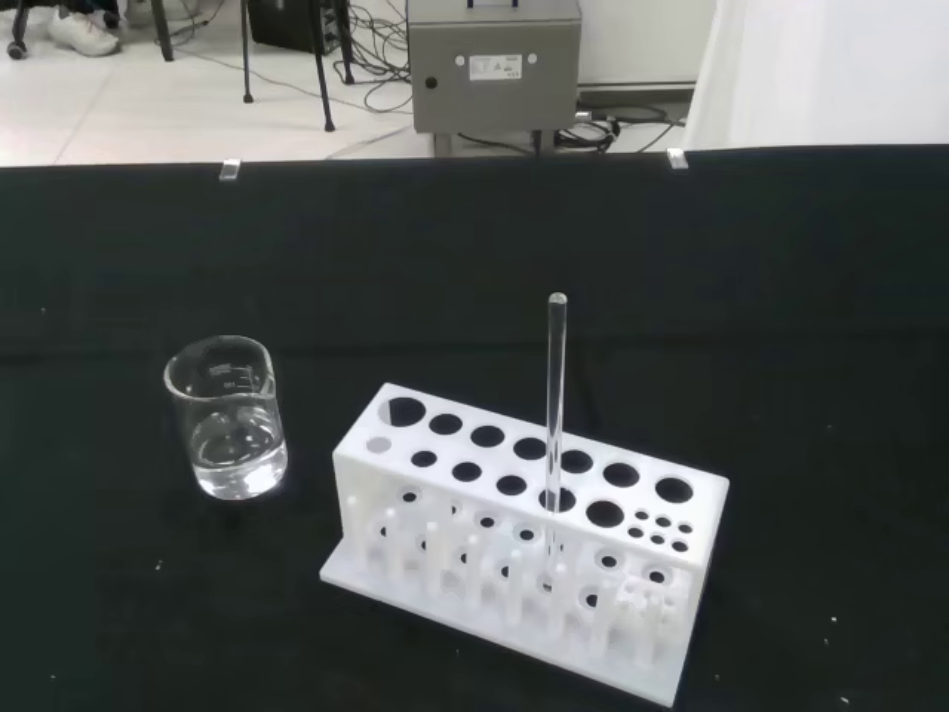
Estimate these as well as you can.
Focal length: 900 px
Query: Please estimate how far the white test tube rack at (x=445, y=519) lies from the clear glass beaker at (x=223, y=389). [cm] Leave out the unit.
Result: 20.3
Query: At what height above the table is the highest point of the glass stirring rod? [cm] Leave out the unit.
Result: 24.7
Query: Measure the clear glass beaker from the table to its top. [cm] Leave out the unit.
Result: 9.8
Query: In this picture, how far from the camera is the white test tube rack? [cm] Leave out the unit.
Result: 55.0
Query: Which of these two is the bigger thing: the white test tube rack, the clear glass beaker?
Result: white test tube rack
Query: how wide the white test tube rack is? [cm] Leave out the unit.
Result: 12.8
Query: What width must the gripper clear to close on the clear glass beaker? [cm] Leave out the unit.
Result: 6.3
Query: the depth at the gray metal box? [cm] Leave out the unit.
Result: 249.7
